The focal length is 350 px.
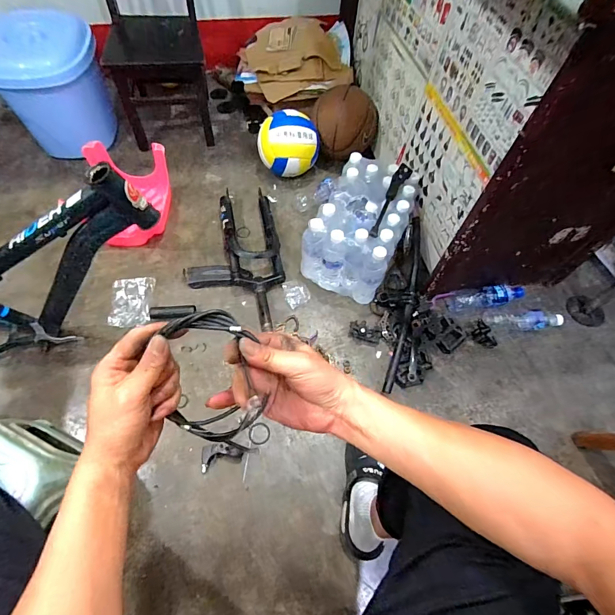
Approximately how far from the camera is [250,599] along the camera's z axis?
0.695 m

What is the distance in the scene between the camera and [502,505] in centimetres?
28.3

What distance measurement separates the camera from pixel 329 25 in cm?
134.0

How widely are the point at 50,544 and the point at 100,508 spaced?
4.0cm

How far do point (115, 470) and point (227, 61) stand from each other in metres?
1.706

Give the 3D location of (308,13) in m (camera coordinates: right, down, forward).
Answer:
(0.006, -1.132, 1.364)

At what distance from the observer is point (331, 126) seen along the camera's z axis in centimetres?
119.6

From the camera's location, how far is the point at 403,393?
3.030 ft

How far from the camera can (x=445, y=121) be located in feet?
2.906

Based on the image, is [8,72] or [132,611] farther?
[8,72]

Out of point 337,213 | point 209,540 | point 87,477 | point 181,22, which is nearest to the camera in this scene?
point 87,477

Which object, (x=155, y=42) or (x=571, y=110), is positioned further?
(x=155, y=42)

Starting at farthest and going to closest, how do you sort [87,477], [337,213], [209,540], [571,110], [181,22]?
1. [181,22]
2. [337,213]
3. [209,540]
4. [571,110]
5. [87,477]

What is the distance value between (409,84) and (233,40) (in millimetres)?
884

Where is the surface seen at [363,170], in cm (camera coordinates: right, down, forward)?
(16.1, -39.7, 102.4)

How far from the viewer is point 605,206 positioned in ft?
2.632

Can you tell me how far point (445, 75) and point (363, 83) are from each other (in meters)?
0.577

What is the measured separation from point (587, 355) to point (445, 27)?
0.943m

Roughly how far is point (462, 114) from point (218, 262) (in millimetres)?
761

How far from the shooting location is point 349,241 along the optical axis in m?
0.890

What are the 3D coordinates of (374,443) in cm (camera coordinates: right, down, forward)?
(6.4, 13.0, 34.0)

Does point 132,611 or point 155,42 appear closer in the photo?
point 132,611

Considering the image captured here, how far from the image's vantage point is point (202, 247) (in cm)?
112.3
